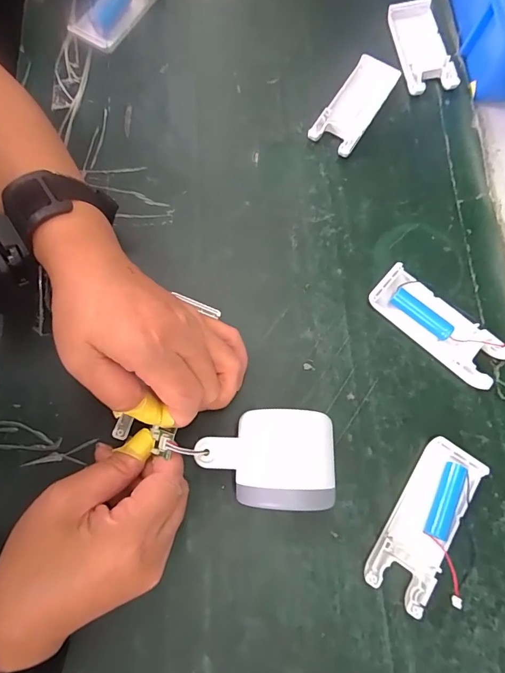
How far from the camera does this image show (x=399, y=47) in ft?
1.231

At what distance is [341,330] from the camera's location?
0.311 meters

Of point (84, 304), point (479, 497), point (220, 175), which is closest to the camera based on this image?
point (84, 304)

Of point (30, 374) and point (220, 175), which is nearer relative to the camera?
point (30, 374)

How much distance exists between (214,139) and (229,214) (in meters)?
0.076

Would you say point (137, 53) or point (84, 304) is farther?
point (137, 53)

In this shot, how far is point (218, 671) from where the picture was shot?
246 millimetres

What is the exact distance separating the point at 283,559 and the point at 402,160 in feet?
1.079

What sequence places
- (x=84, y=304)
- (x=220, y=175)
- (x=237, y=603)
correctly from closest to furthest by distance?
(x=84, y=304) < (x=237, y=603) < (x=220, y=175)

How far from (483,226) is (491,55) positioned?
0.470ft

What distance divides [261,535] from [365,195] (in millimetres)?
275

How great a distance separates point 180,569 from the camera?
0.256 meters

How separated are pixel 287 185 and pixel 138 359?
0.210 metres

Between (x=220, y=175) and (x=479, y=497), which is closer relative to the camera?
(x=479, y=497)

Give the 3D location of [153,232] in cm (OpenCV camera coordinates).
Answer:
(-8.0, -8.4, 31.8)

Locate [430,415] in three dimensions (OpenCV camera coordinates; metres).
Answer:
(0.129, 0.057, 0.299)

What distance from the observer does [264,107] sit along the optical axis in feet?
1.163

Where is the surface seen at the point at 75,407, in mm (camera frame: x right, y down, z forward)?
(-124, 49, 275)

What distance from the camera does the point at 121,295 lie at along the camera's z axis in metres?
0.221

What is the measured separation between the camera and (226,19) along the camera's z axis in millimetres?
377

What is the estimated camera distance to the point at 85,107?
13.30 inches

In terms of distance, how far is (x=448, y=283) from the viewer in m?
0.328

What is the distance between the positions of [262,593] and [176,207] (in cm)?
28.5
